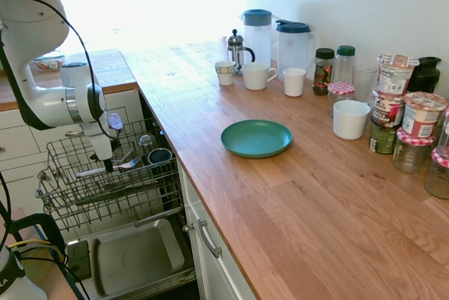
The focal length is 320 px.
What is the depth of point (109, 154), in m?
0.91
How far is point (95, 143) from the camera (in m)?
0.88
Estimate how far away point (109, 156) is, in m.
0.92
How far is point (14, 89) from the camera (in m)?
0.71
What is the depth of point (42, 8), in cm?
58.9
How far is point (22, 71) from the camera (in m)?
0.69
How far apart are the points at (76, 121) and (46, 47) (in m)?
0.21
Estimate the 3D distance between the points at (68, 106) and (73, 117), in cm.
3.1
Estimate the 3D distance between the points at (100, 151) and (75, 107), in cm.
16.0
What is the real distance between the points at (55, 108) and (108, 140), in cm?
16.2
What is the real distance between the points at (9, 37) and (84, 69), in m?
0.21
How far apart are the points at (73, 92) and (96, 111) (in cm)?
6.6
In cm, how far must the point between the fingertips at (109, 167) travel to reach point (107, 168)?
1.3
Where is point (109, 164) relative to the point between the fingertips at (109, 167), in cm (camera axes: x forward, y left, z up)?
-1.8, -0.9, 0.9
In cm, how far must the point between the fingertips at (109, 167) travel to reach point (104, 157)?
14.5
